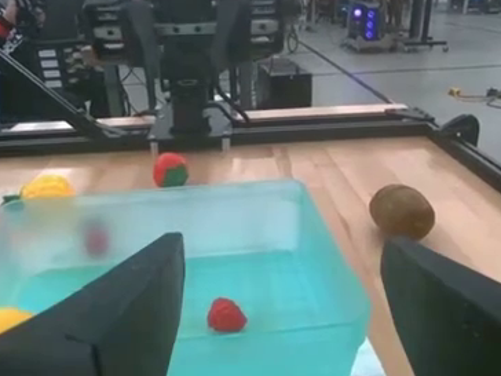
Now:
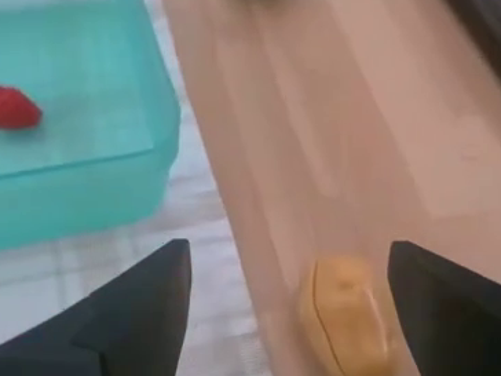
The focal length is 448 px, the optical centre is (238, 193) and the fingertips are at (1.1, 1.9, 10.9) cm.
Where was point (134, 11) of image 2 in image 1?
[324, 253]
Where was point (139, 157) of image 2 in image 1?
[335, 328]
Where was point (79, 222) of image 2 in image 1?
out of view
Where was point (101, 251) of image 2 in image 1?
out of view
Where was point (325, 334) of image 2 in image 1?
out of view
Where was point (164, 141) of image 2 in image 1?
[356, 318]
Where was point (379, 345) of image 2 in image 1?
out of view
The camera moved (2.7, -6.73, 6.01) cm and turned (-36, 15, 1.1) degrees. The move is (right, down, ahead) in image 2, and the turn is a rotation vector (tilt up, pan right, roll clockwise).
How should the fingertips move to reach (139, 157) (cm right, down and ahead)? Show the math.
Same point in image 1: (335, 328)
Lens distortion: small
Corrected for the turn = (335, 328) rotated by (36, -15, -1.1) degrees = (213, 34)
Parallax in y = 34 - 157 = -123 px
Pixels from centre = 34 - 193 = -159 px
Depth = (focal length · move down - pixels from centre · move ahead) / parallax = (448 · (-6.73) - (-159) · 6.01) / (-123) = (-3015.04 - (-955.59)) / (-123) = -2059.45 / (-123) = 16.7 cm
Right of the camera = (x - centre x) · depth / focal length = (139 - 238) · 16.7 / 448 = -3.7 cm
Down from the camera = (y - centre y) · depth / focal length = (157 - 193) · 16.7 / 448 = -1.3 cm
From the fingertips = (right, down, depth) - fingertips = (-3.7, -1.3, 16.7) - (1.1, 1.9, 10.9) = (-4.8, -3.2, 5.8) cm
Between the fingers? no
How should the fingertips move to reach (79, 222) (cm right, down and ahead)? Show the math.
Same point in image 1: out of view, so can't triangulate
Depth by eye ≈ 20.8 cm
Right of the camera = (x - centre x) · depth / focal length = (79 - 238) · 20.8 / 448 = -7.4 cm
Down from the camera = (y - centre y) · depth / focal length = (222 - 193) · 20.8 / 448 = 1.3 cm
From the fingertips = (right, down, depth) - fingertips = (-7.4, 1.3, 20.8) - (1.1, 1.9, 10.9) = (-8.5, -0.6, 9.9) cm
Between the fingers? no
